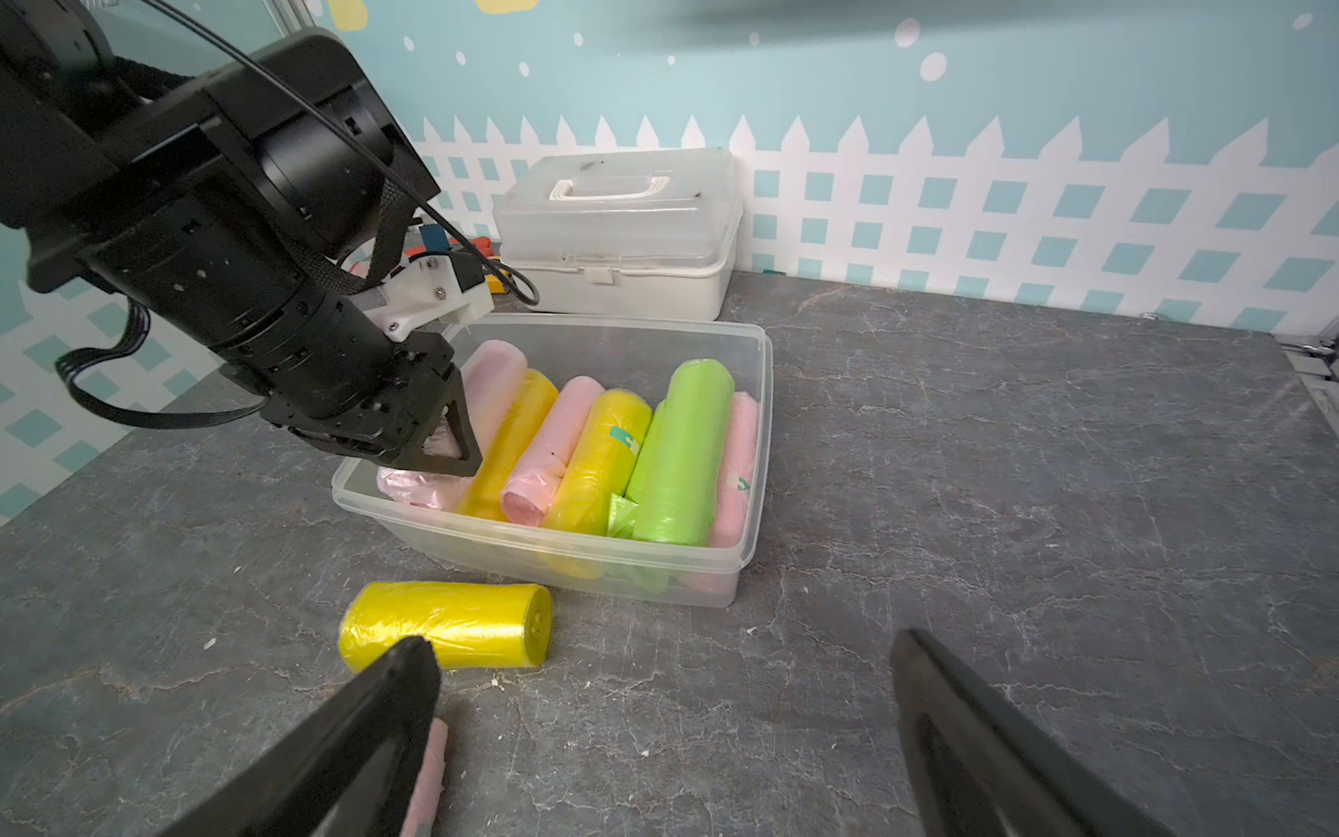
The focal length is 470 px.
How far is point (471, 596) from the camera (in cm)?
31.2
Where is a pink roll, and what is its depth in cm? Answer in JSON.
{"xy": [541, 466], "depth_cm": 36.2}
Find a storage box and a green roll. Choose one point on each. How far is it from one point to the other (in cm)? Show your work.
Storage box: at (630, 353), depth ≈ 43.9 cm
Green roll: at (676, 513), depth ≈ 28.9 cm
Offset across the image ≈ 11.4 cm
Depth offset = 43.9 − 28.9 = 15.0 cm
Total distance = √(offset across the image² + depth offset²) = √(11.4² + 15.0²) = 18.8 cm
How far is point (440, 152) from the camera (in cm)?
73.5
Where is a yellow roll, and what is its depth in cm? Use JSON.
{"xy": [485, 626], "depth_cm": 29.9}
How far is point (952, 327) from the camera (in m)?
0.495
